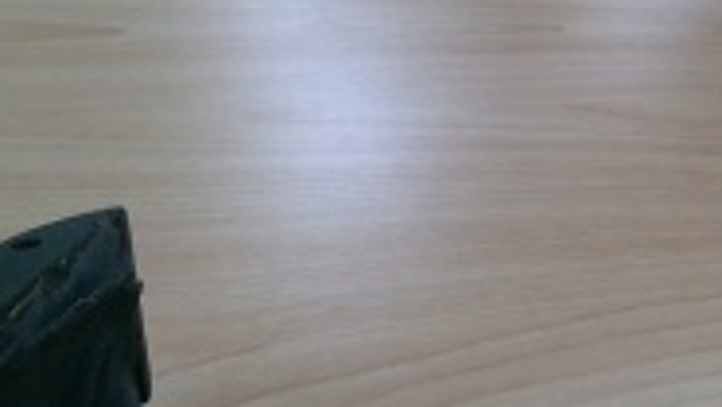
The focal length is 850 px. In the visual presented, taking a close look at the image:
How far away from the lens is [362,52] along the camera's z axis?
31.7cm

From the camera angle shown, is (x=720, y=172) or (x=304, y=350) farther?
(x=720, y=172)

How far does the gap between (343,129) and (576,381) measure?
0.115 m

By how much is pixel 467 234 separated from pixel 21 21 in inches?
6.67

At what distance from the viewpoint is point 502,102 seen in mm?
304

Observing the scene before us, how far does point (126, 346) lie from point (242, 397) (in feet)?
0.365

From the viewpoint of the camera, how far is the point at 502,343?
215 millimetres

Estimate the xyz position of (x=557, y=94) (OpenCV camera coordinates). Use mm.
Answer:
(75, -41, 315)

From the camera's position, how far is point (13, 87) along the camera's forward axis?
0.273 metres

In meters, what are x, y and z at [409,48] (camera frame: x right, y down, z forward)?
(0.020, -0.059, 0.326)

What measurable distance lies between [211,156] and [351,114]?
51 mm

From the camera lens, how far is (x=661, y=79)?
33.5 cm

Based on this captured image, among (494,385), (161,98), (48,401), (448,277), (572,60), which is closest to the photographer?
(48,401)

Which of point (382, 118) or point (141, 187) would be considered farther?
point (382, 118)

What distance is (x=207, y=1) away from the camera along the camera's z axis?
330 mm

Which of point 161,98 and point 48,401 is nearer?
point 48,401

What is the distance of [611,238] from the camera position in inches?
9.94

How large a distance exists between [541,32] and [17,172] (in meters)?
0.210

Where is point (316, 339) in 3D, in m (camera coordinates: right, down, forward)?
(-0.010, 0.033, 0.209)

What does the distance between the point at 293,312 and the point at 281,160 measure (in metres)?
0.062

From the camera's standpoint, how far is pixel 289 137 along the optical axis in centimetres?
27.0

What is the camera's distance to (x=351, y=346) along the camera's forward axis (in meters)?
0.209

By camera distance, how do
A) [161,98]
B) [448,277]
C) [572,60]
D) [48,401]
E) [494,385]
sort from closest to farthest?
1. [48,401]
2. [494,385]
3. [448,277]
4. [161,98]
5. [572,60]
